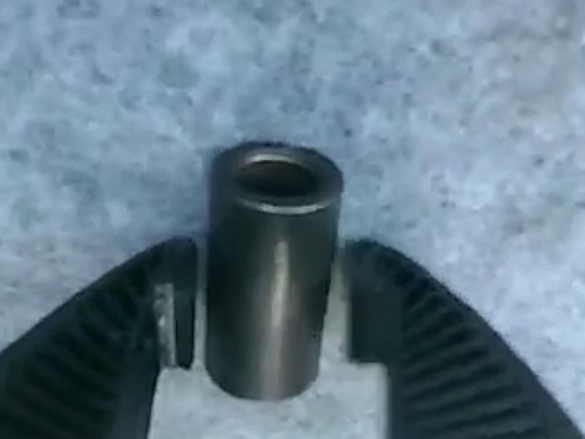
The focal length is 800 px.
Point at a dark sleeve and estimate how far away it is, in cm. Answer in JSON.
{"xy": [274, 226], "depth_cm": 10.5}
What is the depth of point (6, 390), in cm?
9.2
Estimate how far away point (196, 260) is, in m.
0.12
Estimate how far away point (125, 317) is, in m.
0.10
